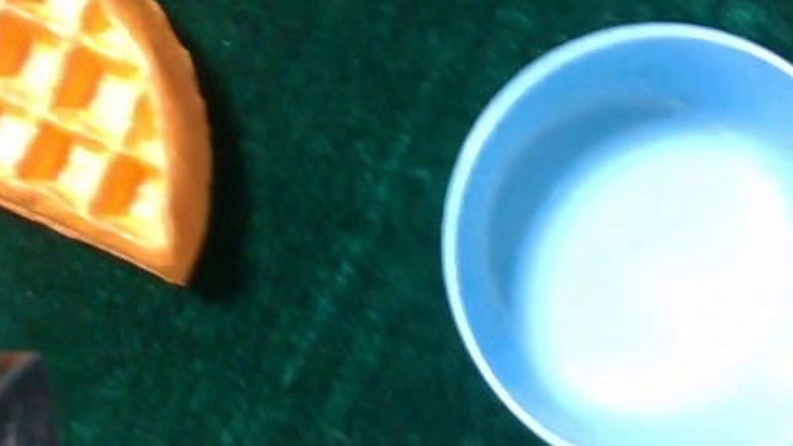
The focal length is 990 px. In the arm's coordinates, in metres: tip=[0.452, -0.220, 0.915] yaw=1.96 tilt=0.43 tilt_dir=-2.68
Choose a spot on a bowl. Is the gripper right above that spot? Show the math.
Bowl: at (456, 241)
Going straight down, the gripper lands at: (434, 288)
Offset right in the picture ~ 0.006 m
Offset up in the picture ~ 0.016 m
Picture right, in the arm's axes = (cos(yaw), sin(yaw)) = (cos(1.96), sin(1.96)) = (-0.379, 0.925)
Picture up, in the arm's axes = (-sin(yaw), cos(yaw)) = (-0.925, -0.379)
Move = offset right * picture right + offset up * picture up = 0.006 * (-0.379, 0.925) + 0.016 * (-0.925, -0.379) = (-0.017, -0.001) m
Goal = tip + move = (0.452, -0.220) + (-0.017, -0.001) = (0.435, -0.221) m
Distance to move = sqrt((-0.017)**2 + (-0.001)**2) = 0.017 m
Lined up (within 0.02 m)? 0.017 < 0.02, so yes
